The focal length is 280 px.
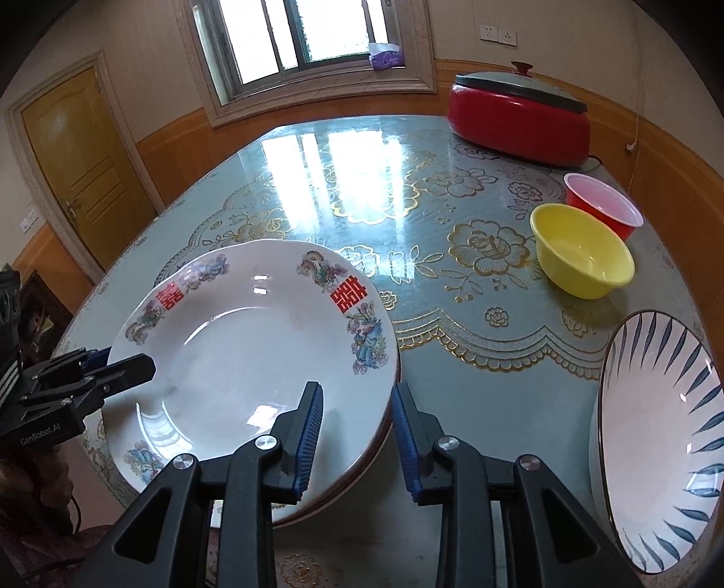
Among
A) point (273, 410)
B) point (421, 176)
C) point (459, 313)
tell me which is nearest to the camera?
point (273, 410)

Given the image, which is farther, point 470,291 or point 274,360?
point 470,291

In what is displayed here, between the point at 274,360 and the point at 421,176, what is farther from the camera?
the point at 421,176

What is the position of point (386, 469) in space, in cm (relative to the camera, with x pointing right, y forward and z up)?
(1.8, 15.0, -9.4)

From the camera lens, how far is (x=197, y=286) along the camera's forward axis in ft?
0.655

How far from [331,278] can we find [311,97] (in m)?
1.486

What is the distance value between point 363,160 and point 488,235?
0.919 feet

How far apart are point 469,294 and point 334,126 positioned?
26.31 inches

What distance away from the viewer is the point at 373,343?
0.149 metres

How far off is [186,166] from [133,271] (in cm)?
198.8

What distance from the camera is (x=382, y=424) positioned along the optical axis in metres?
0.118

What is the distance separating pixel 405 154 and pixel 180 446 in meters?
0.515

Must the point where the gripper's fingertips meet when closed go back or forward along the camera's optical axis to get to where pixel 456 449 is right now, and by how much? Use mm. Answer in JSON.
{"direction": "back", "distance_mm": 56}

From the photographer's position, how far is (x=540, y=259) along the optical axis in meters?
0.215

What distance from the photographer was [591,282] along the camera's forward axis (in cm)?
16.2

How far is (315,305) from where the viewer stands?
186mm

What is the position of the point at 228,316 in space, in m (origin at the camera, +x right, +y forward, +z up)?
(-0.101, 0.204, -0.001)

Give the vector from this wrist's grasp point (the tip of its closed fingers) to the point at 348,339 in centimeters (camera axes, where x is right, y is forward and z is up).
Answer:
(-0.6, 3.2, 2.2)

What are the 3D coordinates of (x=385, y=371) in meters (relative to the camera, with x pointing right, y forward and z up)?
(0.014, 0.134, -0.028)

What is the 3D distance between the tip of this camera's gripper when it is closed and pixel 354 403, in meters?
0.008

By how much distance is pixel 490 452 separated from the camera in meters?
0.143

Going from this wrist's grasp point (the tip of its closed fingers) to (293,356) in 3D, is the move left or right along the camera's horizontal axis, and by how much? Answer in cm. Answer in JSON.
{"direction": "left", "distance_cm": 4.2}

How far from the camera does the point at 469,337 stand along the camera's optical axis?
0.196m

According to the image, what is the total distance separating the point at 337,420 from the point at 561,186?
47.6cm

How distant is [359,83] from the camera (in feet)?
3.365

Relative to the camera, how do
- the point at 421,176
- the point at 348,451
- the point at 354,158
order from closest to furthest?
the point at 348,451 → the point at 421,176 → the point at 354,158

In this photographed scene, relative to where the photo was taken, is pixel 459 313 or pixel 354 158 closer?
pixel 459 313
